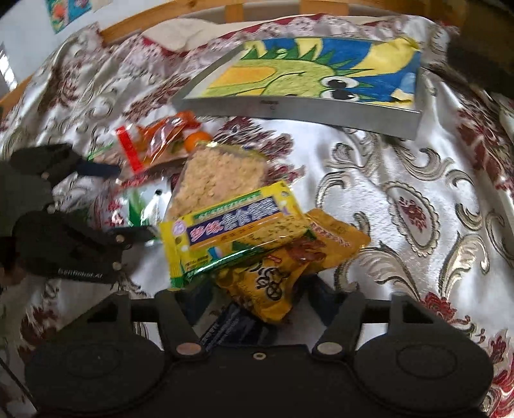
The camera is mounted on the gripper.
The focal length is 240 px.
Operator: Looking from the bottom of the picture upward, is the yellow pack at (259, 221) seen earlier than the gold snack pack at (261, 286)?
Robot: no
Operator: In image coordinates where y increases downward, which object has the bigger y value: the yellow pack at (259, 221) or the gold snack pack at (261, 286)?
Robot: the gold snack pack
